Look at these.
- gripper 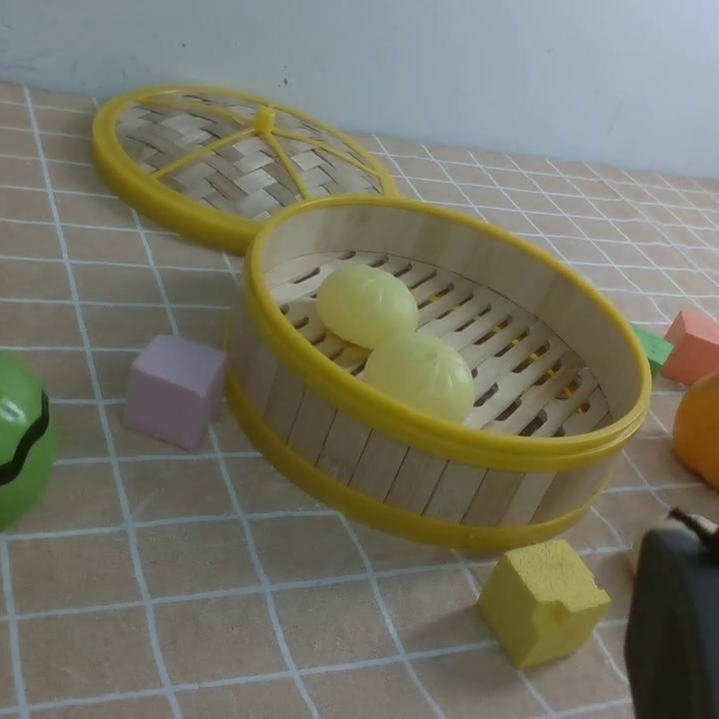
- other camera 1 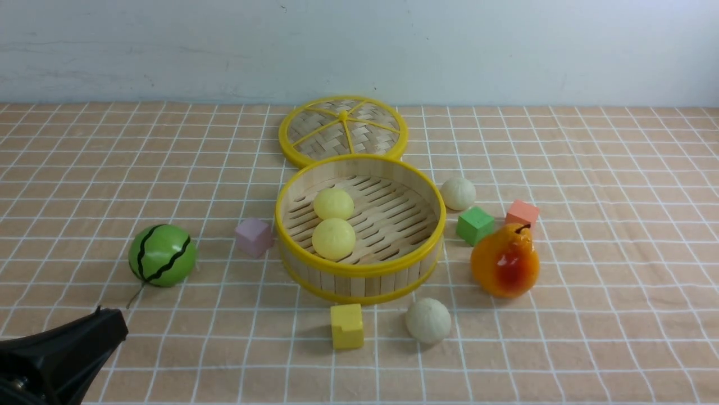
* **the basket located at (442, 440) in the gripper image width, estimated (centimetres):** 19.0
